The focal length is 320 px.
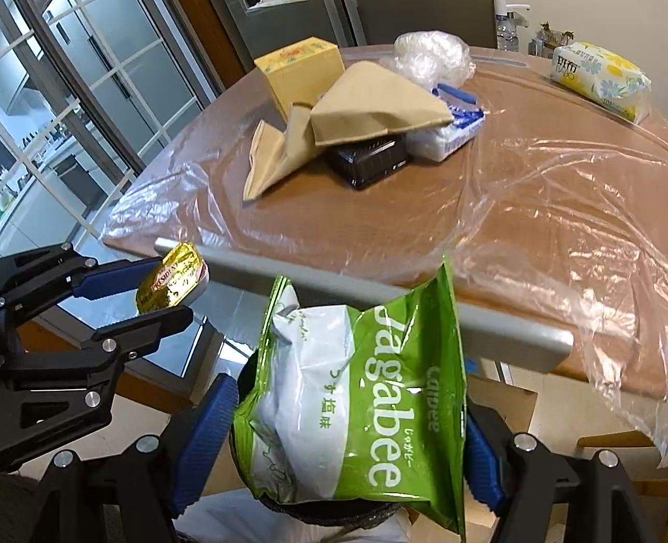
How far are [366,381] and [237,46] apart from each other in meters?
1.360

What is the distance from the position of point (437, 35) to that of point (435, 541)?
108.8 centimetres

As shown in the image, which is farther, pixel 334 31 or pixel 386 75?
pixel 334 31

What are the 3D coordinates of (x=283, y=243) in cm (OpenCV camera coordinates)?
(-3.5, -2.0, 22.2)

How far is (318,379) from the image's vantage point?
0.097 meters

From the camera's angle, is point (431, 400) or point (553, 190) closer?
point (431, 400)

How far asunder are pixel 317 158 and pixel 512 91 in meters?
0.231

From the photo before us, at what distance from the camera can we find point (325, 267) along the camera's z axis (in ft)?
0.652

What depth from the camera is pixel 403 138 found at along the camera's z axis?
221 mm

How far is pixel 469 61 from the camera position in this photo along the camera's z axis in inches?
9.71

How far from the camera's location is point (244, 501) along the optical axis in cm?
34.6

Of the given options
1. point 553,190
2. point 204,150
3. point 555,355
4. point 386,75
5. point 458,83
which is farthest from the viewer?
point 204,150

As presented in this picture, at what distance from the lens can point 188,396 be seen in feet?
3.525

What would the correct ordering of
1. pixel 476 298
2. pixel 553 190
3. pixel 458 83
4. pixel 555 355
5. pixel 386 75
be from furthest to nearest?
pixel 458 83, pixel 386 75, pixel 553 190, pixel 476 298, pixel 555 355

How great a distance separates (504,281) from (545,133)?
6.78 inches

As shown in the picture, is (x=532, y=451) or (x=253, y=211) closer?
(x=532, y=451)

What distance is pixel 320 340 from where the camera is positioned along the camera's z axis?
105 millimetres

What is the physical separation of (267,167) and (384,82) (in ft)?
0.402

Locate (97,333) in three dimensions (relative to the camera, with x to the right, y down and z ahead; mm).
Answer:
(-109, 26, 115)

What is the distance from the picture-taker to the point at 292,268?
180 mm

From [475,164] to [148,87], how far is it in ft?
3.755

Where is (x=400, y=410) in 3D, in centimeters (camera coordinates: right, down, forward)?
(2.2, 4.6, 9.7)

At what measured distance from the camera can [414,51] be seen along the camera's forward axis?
248mm
